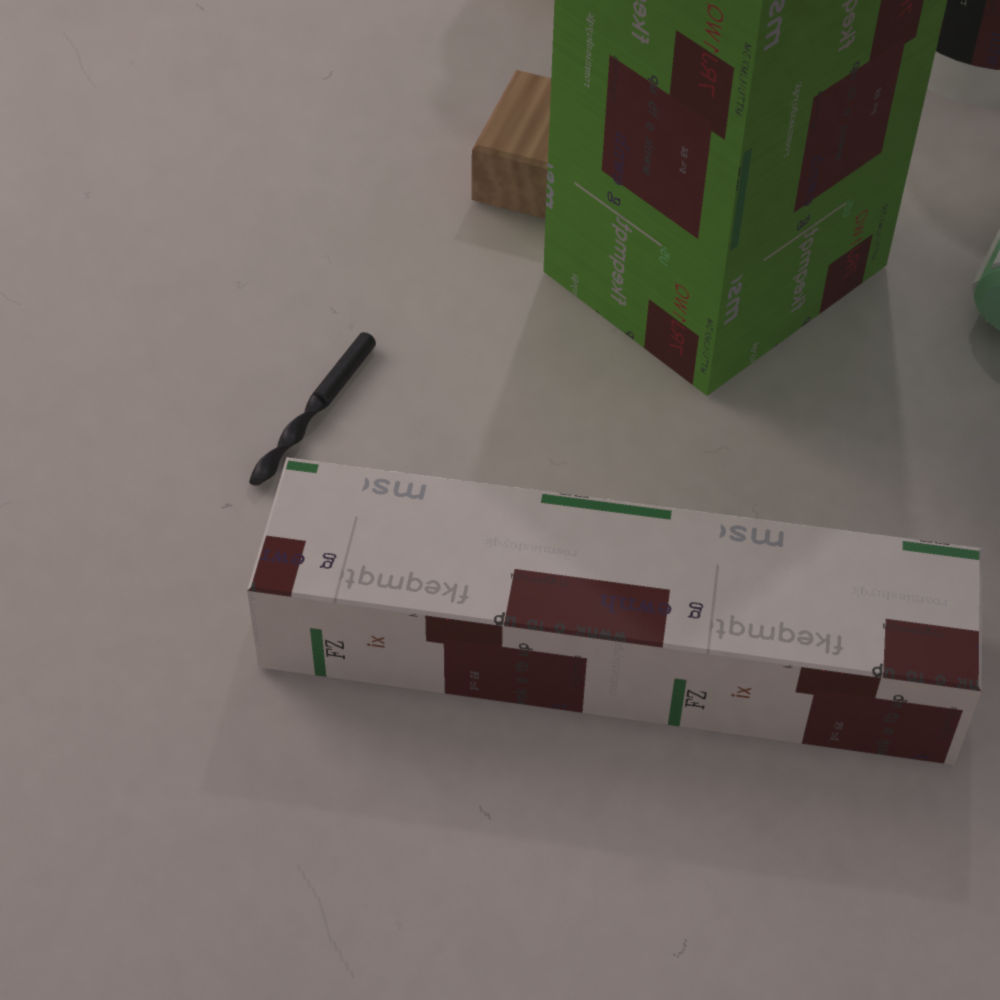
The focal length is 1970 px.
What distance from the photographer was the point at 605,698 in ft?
1.571

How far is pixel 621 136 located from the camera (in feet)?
1.692

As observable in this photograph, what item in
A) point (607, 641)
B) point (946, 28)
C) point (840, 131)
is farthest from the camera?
point (946, 28)

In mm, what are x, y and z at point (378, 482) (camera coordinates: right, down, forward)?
(-30, -4, 488)

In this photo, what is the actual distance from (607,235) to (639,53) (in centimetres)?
6.7

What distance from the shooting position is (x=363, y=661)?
0.483 metres

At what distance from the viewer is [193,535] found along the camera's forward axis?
0.519 m

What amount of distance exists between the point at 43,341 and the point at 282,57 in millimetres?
141

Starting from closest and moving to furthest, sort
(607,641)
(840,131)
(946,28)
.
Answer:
(607,641) < (840,131) < (946,28)

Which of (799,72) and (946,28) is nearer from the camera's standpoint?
(799,72)

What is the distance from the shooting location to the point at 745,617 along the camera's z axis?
18.24 inches

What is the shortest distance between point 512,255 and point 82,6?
0.605ft

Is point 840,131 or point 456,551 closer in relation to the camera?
point 456,551

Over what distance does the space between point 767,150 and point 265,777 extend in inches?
7.77

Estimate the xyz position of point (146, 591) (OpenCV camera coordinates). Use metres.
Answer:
(-0.091, 0.024, 0.508)

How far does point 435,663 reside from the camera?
1.570 ft

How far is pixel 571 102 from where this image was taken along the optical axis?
1.721ft

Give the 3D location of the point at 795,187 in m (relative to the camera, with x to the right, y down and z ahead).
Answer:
(0.077, -0.081, 0.513)

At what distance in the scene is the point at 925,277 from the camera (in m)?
0.583

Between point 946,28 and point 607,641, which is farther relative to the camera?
point 946,28

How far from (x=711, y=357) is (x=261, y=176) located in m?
0.160

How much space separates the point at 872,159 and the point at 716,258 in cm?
5.8

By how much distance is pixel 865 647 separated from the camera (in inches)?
18.05
